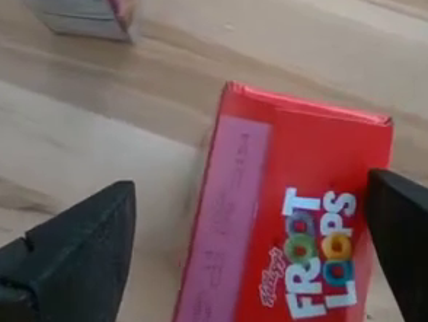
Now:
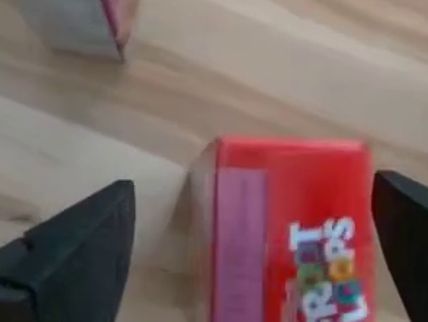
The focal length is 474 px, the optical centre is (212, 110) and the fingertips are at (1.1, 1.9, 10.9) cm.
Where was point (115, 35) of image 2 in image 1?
[117, 12]
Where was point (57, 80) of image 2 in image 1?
[63, 65]
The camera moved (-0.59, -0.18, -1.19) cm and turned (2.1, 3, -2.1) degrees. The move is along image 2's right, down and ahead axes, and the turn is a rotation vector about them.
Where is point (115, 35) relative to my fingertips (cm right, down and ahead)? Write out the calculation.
Match in image 1: (117, 12)
Lens distortion: small
With the camera's turn undone = (117, 12) rotated by (-2.1, -3, 2.1) degrees = (95, 25)
Parallax in x = 95 - 115 = -20 px
Pixels from centre = 95 - 212 = -117 px
Depth = (focal length × move right - pixels from centre × move ahead) / parallax = (474 × (-0.59) - (-117) × (-1.19)) / (-20) = (-279.66 - 139.23) / (-20) = -418.89 / (-20) = 20.9 cm
Right of the camera = (x - centre x) × depth / focal length = (115 - 212) × 20.9 / 474 = -4.3 cm
Down from the camera = (y - centre y) × depth / focal length = (35 - 110) × 20.9 / 474 = -3.3 cm
From the fingertips = (right, down, depth) - fingertips = (-4.3, -3.3, 20.9) - (1.1, 1.9, 10.9) = (-5.4, -5.2, 10.0) cm
Would closing now pinch that exact spot? no
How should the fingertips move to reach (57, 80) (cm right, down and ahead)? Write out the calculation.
Match in image 1: (63, 65)
Lens distortion: small
With the camera's turn undone = (63, 65) rotated by (-2.1, -3, 2.1) degrees = (37, 76)
Parallax in x = 37 - 57 = -20 px
Pixels from centre = 37 - 212 = -175 px
Depth = (focal length × move right - pixels from centre × move ahead) / parallax = (474 × (-0.59) - (-175) × (-1.19)) / (-20) = (-279.66 - 208.25) / (-20) = -487.91 / (-20) = 24.4 cm
Right of the camera = (x - centre x) × depth / focal length = (57 - 212) × 24.4 / 474 = -8.0 cm
Down from the camera = (y - centre y) × depth / focal length = (80 - 110) × 24.4 / 474 = -1.5 cm
From the fingertips = (right, down, depth) - fingertips = (-8.0, -1.5, 24.4) - (1.1, 1.9, 10.9) = (-9.1, -3.4, 13.5) cm
Would closing now pinch that exact spot? no
